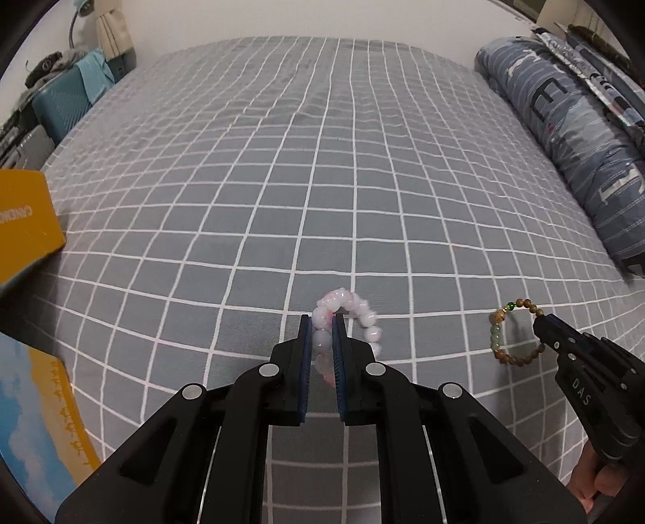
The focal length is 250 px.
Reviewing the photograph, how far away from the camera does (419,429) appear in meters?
0.048

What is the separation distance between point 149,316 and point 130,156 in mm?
326

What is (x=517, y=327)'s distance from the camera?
179mm

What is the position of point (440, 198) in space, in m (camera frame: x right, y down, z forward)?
(0.146, -0.080, 0.269)

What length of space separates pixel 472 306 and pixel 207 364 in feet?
0.734

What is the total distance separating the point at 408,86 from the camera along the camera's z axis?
0.481 meters

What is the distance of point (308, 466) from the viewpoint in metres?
0.122

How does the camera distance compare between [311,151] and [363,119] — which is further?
[363,119]

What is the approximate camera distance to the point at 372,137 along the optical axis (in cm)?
33.7

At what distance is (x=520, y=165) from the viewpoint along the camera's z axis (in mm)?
362

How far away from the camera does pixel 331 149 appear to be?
12.07 inches

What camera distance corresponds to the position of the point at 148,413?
12.6 centimetres

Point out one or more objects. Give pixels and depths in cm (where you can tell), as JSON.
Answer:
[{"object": "grey checked bedsheet", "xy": [323, 181], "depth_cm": 26.9}, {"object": "pink bracelet", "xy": [350, 318]}, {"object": "yellow box", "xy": [24, 217]}]

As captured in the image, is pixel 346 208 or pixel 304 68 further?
pixel 304 68

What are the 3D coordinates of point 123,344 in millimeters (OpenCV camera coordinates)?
(-167, 67, 151)

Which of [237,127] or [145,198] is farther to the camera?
[237,127]

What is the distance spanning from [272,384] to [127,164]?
1.398 feet

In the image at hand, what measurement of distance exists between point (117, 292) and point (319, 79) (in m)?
0.577
